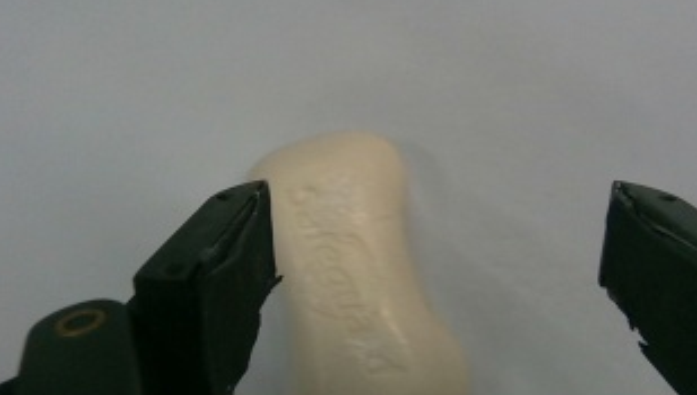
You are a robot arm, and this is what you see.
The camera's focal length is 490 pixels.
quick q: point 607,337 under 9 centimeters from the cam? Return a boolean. False
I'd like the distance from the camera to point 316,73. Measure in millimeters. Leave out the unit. 186
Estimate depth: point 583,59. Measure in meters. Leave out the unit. 0.177
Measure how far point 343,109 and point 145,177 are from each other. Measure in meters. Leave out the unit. 0.075
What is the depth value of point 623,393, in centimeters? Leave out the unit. 15.0
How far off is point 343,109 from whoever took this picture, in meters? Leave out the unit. 0.182
